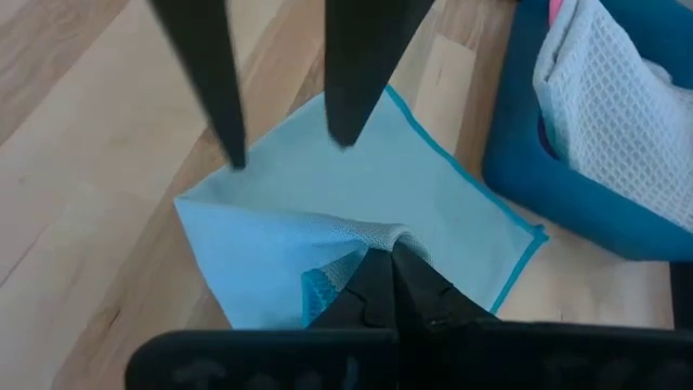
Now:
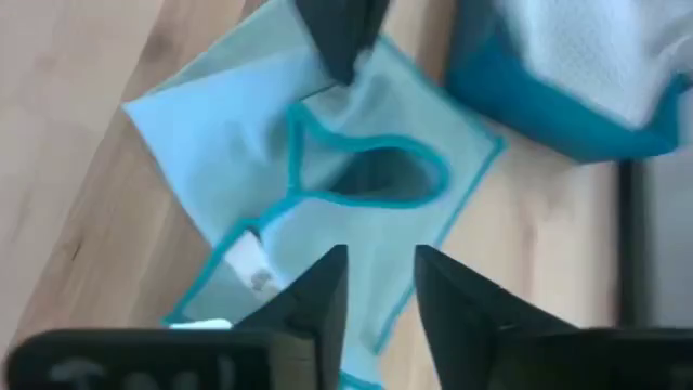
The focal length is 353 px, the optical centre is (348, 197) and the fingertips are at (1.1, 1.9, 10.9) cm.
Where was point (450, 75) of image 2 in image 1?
[488, 169]
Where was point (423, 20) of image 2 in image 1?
[463, 116]
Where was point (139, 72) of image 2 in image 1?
[193, 157]
